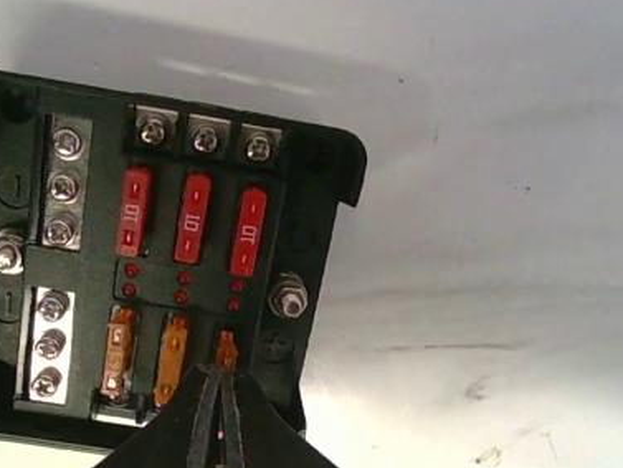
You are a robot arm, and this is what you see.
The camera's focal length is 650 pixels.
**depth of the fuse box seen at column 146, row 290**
About 15.0 cm.

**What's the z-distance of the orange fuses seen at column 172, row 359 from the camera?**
About 15.0 cm.

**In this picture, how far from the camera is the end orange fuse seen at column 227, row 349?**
About 15.3 cm.

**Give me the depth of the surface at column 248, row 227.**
About 14.6 cm.

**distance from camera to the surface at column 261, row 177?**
About 14.7 cm.

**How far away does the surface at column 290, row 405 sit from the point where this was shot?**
About 16.6 cm.

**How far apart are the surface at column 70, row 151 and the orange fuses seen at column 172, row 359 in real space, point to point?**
About 5.3 cm.

